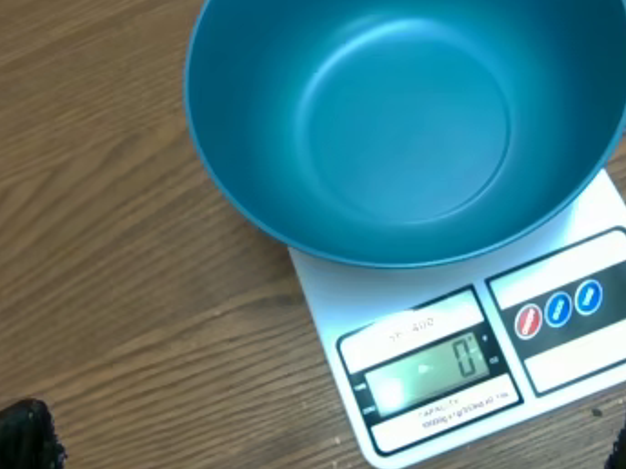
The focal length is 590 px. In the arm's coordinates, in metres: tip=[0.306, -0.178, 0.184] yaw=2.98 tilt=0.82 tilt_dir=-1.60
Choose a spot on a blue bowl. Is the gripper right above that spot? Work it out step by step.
Blue bowl: pixel (415, 51)
Where the gripper would land: (401, 442)
Error right in the picture ≈ 0.014 m
Error up in the picture ≈ 0.181 m
Picture right, in the arm's axes = (cos(yaw), sin(yaw)) = (cos(2.98), sin(2.98)) = (-0.987, 0.161)
Picture up, in the arm's axes = (-sin(yaw), cos(yaw)) = (-0.161, -0.987)
Move = error right * picture right + error up * picture up = 0.014 * (-0.987, 0.161) + 0.181 * (-0.161, -0.987) = (-0.043, -0.176) m
Target = tip + move = (0.306, -0.178) + (-0.043, -0.176) = (0.263, -0.354) m
Distance to move = sqrt((-0.043)^2 + (-0.176)^2) = 0.181 m
Lined up (within 0.02 m)? 0.181 >= 0.02, so no
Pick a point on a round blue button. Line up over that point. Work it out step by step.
Round blue button: pixel (590, 295)
Where the gripper would land: (401, 442)
Error right in the picture ≈ 0.086 m
Error up in the picture ≈ 0.062 m
Picture right, in the arm's axes = (cos(yaw), sin(yaw)) = (cos(2.98), sin(2.98)) = (-0.987, 0.161)
Picture up, in the arm's axes = (-sin(yaw), cos(yaw)) = (-0.161, -0.987)
Move = error right * picture right + error up * picture up = 0.086 * (-0.987, 0.161) + 0.062 * (-0.161, -0.987) = (-0.095, -0.047) m
Target = tip + move = (0.306, -0.178) + (-0.095, -0.047) = (0.211, -0.225) m
Distance to move = sqrt((-0.095)^2 + (-0.047)^2) = 0.106 m
Lined up to begin with (within 0.02 m)? 0.106 >= 0.02, so no
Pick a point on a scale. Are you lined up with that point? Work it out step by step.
Scale: pixel (468, 344)
Where the gripper would land: (401, 442)
Error right in the picture ≈ 0.032 m
Error up in the picture ≈ 0.042 m
Picture right, in the arm's axes = (cos(yaw), sin(yaw)) = (cos(2.98), sin(2.98)) = (-0.987, 0.161)
Picture up, in the arm's axes = (-sin(yaw), cos(yaw)) = (-0.161, -0.987)
Move = error right * picture right + error up * picture up = 0.032 * (-0.987, 0.161) + 0.042 * (-0.161, -0.987) = (-0.038, -0.036) m
Target = tip + move = (0.306, -0.178) + (-0.038, -0.036) = (0.268, -0.214) m
Distance to move = sqrt((-0.038)^2 + (-0.036)^2) = 0.052 m
Lined up (within 0.02 m)? 0.052 >= 0.02, so no
